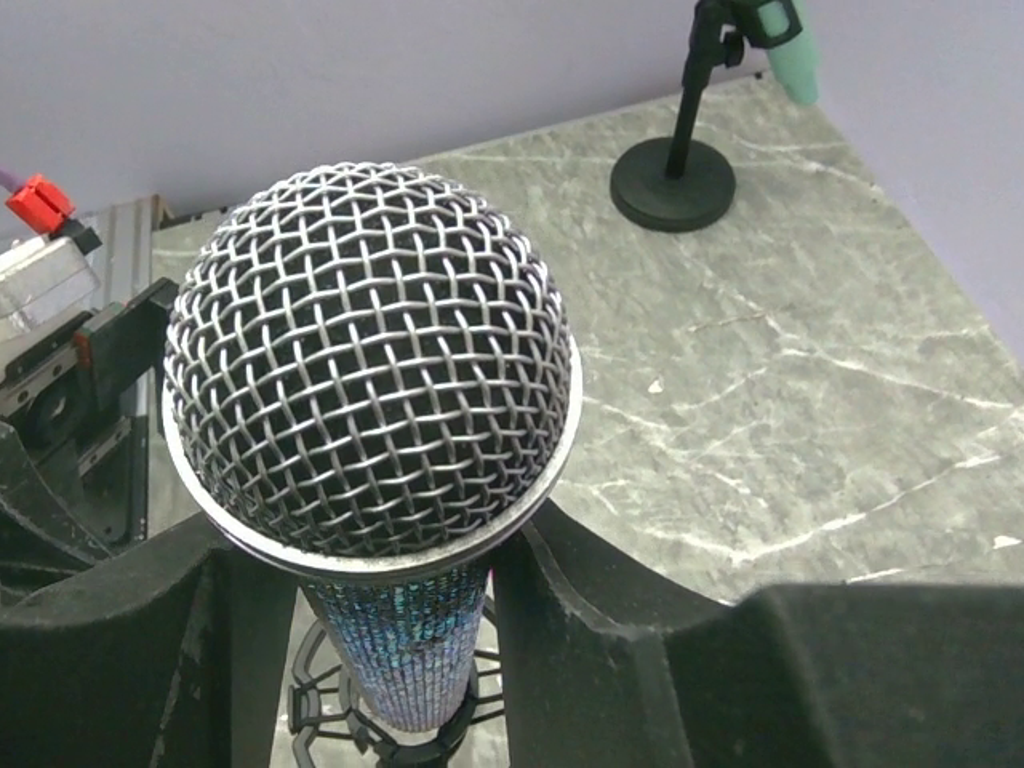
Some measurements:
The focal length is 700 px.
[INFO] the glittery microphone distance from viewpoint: 7 cm
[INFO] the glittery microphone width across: 5 cm
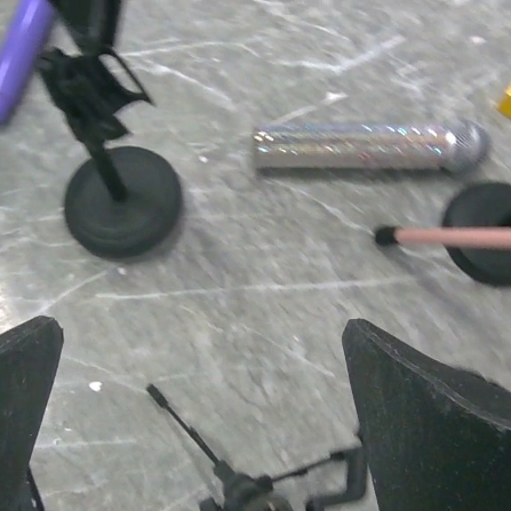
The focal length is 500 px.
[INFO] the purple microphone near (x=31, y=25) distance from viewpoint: 52 cm
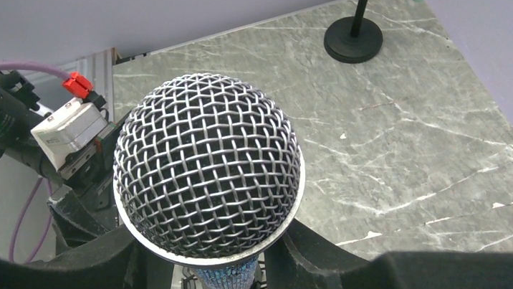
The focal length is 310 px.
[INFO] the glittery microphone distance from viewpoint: 7 cm
